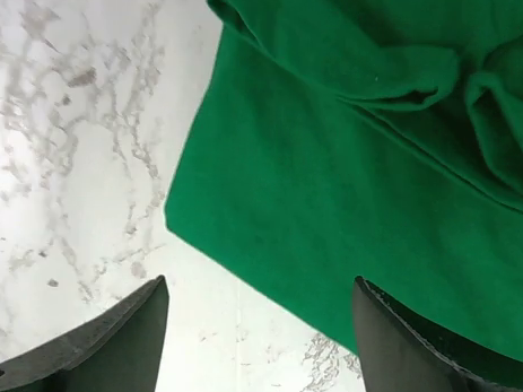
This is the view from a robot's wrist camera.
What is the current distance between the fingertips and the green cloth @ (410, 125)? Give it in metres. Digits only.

0.101

